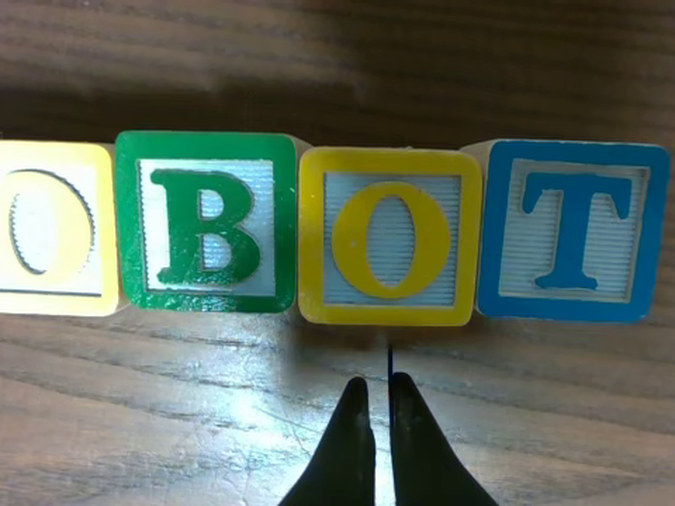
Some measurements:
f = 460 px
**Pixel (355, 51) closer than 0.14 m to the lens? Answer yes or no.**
yes

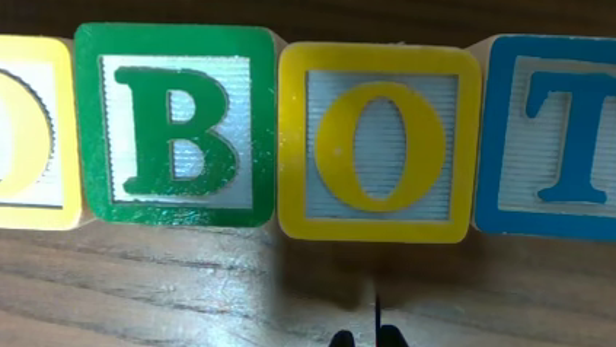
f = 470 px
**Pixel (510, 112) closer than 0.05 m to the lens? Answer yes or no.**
no

